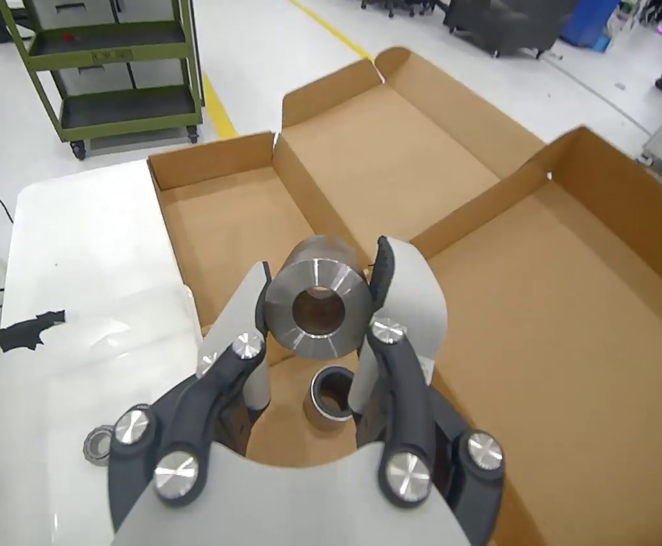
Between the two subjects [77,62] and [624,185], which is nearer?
[624,185]

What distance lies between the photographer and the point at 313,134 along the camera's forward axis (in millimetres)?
488

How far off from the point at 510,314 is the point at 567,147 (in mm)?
160

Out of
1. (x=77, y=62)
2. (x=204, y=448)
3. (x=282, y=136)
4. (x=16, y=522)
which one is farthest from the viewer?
(x=77, y=62)

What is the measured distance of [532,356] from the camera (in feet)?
0.914

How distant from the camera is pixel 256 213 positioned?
1.580 ft

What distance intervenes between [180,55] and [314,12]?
7.195ft

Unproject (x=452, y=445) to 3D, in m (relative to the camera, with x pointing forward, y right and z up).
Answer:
(0.074, 0.029, -0.041)

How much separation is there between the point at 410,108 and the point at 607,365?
0.414m

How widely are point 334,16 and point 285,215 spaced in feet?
10.355

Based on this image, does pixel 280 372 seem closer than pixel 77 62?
Yes

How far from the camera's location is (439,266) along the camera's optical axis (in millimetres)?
332

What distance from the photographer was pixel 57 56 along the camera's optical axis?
0.991m

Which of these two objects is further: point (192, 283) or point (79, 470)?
point (192, 283)

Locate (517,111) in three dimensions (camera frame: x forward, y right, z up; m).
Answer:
(2.200, 1.344, 1.158)

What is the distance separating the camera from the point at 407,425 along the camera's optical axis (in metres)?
0.067

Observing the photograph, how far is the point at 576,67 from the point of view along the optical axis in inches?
116.93

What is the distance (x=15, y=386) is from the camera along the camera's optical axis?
30.2cm

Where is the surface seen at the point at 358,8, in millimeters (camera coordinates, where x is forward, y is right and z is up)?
(2935, 276, 2663)

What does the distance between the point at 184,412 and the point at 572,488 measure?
1.037 feet

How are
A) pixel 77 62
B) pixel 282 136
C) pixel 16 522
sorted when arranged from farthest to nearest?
pixel 77 62 > pixel 282 136 > pixel 16 522

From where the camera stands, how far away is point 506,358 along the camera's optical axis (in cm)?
28.7

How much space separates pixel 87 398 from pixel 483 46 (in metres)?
3.840
